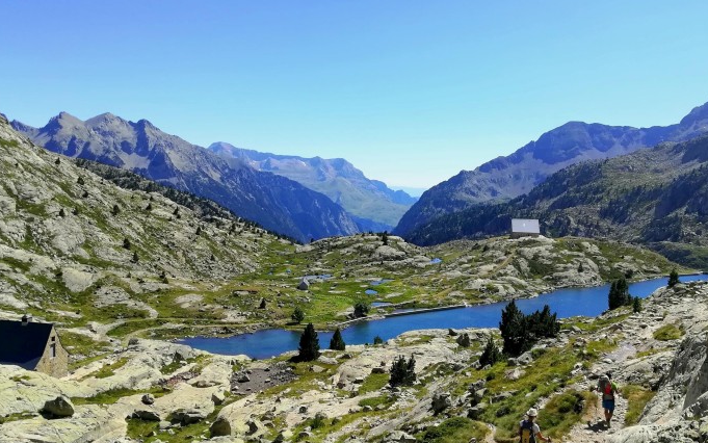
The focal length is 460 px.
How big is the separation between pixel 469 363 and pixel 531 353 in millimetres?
14351

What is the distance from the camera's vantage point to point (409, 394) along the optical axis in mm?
56352

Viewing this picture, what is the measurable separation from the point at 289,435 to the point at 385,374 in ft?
98.5

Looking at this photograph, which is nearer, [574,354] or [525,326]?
[574,354]

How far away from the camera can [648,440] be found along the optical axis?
17.6 metres

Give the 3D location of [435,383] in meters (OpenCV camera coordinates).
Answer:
(10.44, 20.79, 59.43)

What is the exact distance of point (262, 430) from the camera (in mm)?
46187

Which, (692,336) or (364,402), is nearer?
(692,336)

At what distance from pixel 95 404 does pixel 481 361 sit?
4867cm

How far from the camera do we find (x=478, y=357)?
224ft

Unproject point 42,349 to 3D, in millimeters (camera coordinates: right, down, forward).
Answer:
(-47432, 19588, 71624)

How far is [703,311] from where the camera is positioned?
46.3m

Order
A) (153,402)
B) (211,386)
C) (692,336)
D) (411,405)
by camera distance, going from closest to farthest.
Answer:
(692,336)
(411,405)
(153,402)
(211,386)

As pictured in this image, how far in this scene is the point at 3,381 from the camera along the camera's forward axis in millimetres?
50155

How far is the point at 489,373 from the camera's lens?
159ft

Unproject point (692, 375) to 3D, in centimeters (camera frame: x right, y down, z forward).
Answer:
(1710, 780, 2309)

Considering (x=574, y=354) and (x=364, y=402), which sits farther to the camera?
(x=364, y=402)

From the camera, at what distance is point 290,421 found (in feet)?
166

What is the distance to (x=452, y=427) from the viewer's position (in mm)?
31507

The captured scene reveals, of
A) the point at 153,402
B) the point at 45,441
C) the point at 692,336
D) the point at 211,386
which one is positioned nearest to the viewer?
the point at 692,336

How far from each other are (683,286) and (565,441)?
53479mm

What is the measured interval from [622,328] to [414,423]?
103 ft

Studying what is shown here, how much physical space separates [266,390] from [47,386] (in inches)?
1075
